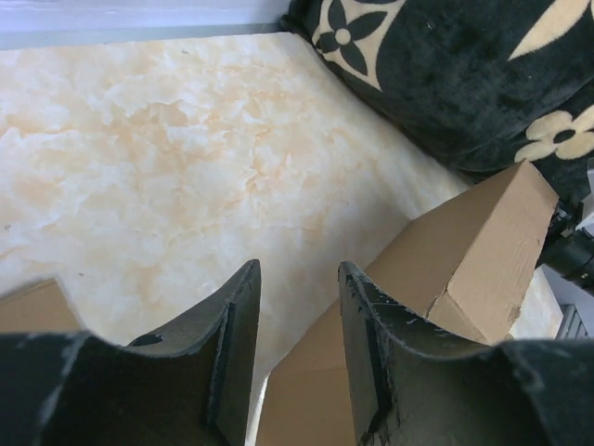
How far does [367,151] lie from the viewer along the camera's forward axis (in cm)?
52.5

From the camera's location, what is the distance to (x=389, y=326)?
3.26 inches

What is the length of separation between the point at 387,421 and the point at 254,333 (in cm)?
6.6

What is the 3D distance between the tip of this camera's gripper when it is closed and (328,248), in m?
0.29

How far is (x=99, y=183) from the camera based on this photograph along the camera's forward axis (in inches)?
11.86

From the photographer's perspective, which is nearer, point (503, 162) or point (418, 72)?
point (418, 72)

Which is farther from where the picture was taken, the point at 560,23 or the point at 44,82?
the point at 560,23

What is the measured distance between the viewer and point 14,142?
272 mm

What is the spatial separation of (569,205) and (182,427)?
0.48 meters

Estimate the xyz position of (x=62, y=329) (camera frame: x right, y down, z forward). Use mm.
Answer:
(-172, 76, 258)

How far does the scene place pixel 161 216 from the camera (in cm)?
32.5

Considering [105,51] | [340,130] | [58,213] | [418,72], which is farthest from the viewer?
[340,130]

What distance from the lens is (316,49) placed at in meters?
0.51

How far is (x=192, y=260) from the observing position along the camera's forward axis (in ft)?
1.09

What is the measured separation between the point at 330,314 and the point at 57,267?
25.1 cm

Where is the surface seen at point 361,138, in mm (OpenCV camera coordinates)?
(86, -122, 523)

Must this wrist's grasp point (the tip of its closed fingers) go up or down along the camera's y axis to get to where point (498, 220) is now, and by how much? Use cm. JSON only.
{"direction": "up", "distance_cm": 2.2}

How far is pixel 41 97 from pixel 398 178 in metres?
0.45

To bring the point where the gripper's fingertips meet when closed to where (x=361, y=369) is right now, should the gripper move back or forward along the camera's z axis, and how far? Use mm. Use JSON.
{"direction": "back", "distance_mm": 54}

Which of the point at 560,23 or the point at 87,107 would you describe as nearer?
the point at 87,107

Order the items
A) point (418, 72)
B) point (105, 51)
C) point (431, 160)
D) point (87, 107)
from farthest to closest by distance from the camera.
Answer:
point (431, 160) > point (418, 72) > point (105, 51) > point (87, 107)

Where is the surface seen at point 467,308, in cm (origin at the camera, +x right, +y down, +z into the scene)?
(11.4, 5.8, 24.7)

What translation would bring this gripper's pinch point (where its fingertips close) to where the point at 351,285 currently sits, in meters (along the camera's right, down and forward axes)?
(0.015, 0.001, -0.032)

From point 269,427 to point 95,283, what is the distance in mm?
189

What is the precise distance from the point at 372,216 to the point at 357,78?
0.611 feet

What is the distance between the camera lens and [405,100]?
0.47m

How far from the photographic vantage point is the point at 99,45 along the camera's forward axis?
0.33m
